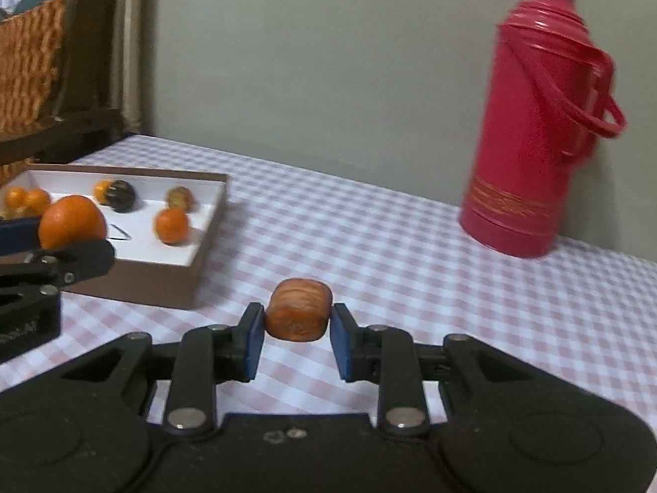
the smaller brownish-orange fruit @ column 172, row 226 grip opening:
3.8 cm
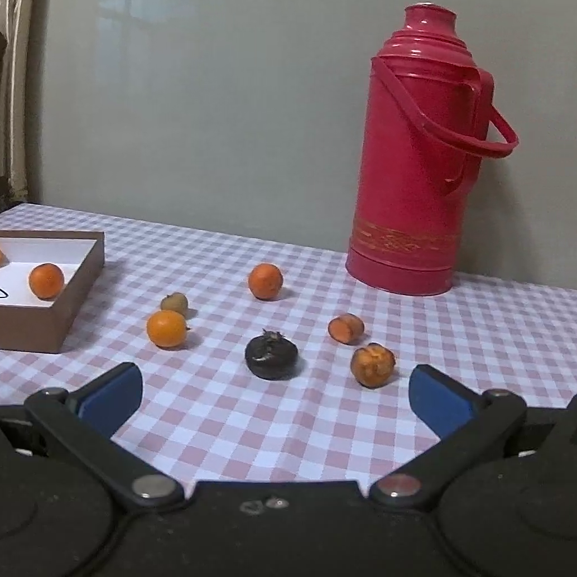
the small orange fruit @ column 264, row 281 grip opening:
3.6 cm
